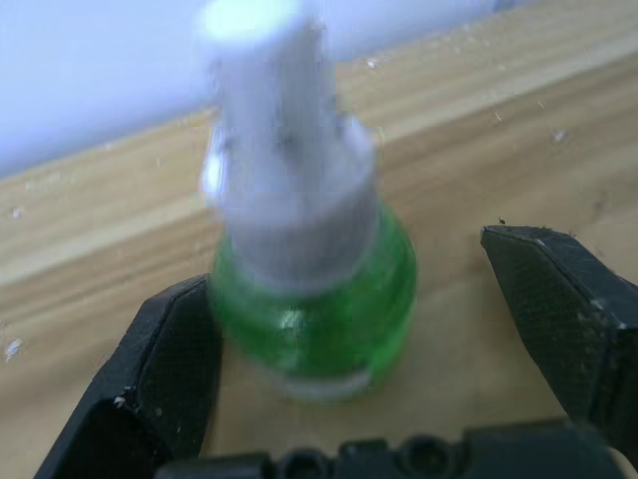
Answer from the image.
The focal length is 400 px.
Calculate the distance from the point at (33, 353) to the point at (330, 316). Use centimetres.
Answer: My estimate is 8.9 cm.
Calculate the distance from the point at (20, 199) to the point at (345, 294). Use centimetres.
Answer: My estimate is 14.0 cm.
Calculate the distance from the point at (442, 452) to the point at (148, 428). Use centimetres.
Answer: My estimate is 4.6 cm.
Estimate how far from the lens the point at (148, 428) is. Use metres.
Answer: I'd estimate 0.063 m.
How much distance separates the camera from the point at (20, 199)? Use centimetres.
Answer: It's about 14.5 cm away.
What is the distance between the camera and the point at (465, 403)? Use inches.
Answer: The camera is 3.4 in from the point at (465, 403).
